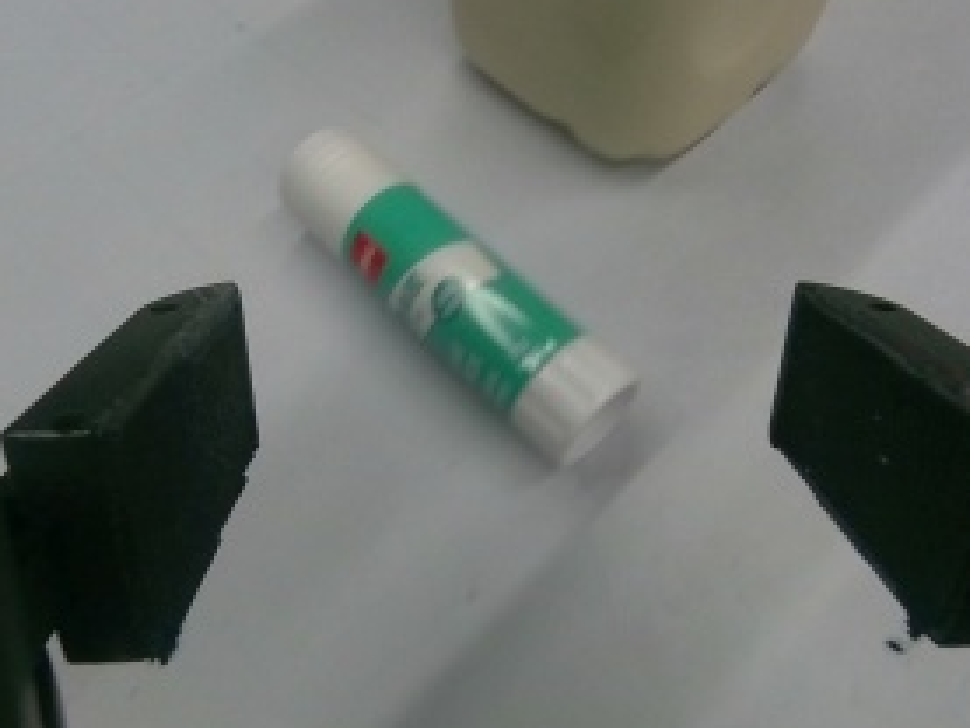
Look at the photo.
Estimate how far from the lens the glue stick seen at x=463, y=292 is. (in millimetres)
161 millimetres
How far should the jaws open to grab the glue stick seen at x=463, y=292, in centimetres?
2.4 centimetres
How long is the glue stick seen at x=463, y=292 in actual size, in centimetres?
10.0 centimetres
